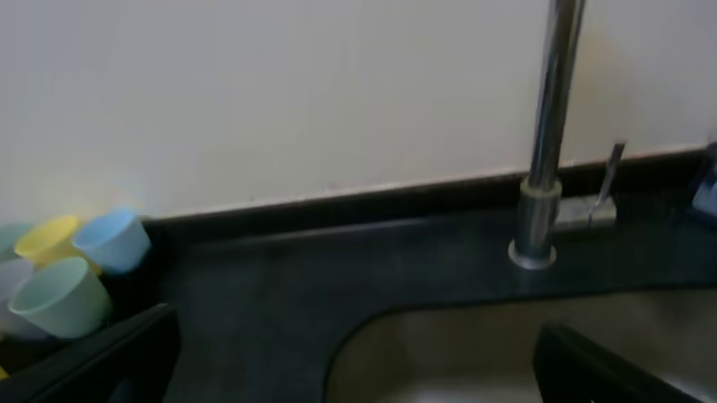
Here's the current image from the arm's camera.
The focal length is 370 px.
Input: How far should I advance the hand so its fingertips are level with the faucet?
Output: Along the gripper's pointing direction, the faucet lies ahead of the fingertips by 24.7 centimetres.
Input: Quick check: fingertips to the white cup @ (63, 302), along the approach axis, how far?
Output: The white cup @ (63, 302) lies ahead of the gripper tips, along the gripper axis, by 21.1 centimetres.
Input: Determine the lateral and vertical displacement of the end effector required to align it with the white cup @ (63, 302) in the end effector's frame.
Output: To center the white cup @ (63, 302) on the tool axis, the gripper moves 31.1 centimetres left and 19.4 centimetres down.
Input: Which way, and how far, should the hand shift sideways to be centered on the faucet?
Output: To line the gripper up with the faucet, it needs to move 18.5 centimetres right.
